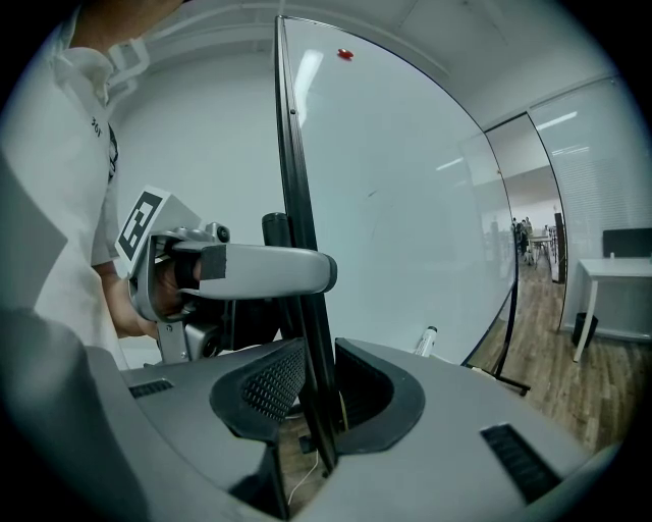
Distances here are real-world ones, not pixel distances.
Q1. Determine the distance from the point at (x=252, y=264) to the point at (x=206, y=323). Use a full sentence.
A1. The segment joining the point at (x=252, y=264) and the point at (x=206, y=323) has a length of 3.1 inches.

Q2. How far is the point at (x=224, y=346) from where the picture was taken? Use a full sentence.
A2. From the viewpoint of this photo, the point at (x=224, y=346) is 4.5 inches away.

Q3. Which is the closer of the two, the point at (x=206, y=323) or the point at (x=245, y=364)? Use a full sentence.
A3. In the comparison between the point at (x=206, y=323) and the point at (x=245, y=364), the closer to the camera is the point at (x=245, y=364).

Q4. Where along the depth axis is the point at (x=252, y=264), counting from the camera? Use a full sentence.
A4. Along the camera's viewing axis, the point at (x=252, y=264) is 3.2 inches out.

Q5. The point at (x=188, y=297) closer than the point at (x=387, y=366)?
A5. No.

Q6. What is the distance between the camera and the point at (x=259, y=291)? Use a full sentence.
A6. Relative to the camera, the point at (x=259, y=291) sits at a depth of 3.3 inches.

Q7. The point at (x=224, y=346) and the point at (x=245, y=364): distance? Use a full sentence.
A7. A straight line from the point at (x=224, y=346) to the point at (x=245, y=364) would be 3.0 inches long.

